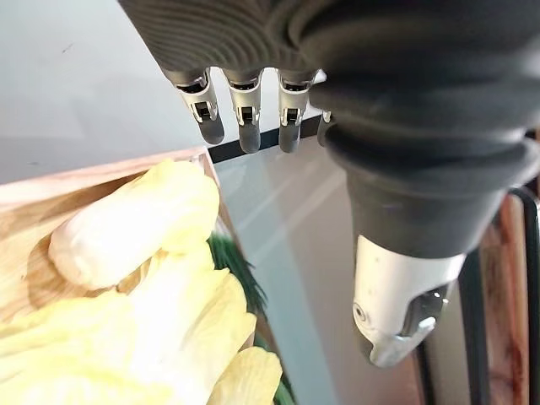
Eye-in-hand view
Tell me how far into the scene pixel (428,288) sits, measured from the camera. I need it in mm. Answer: Close to 78 mm.
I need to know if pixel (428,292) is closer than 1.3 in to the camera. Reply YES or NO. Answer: NO
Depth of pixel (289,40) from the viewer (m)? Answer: 0.065 m, roughly.
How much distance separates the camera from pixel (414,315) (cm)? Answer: Pixel (414,315) sits about 8.4 cm away.
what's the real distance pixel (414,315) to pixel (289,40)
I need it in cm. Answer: Around 9.0 cm.
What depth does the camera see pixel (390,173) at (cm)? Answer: 6.0 cm, roughly.
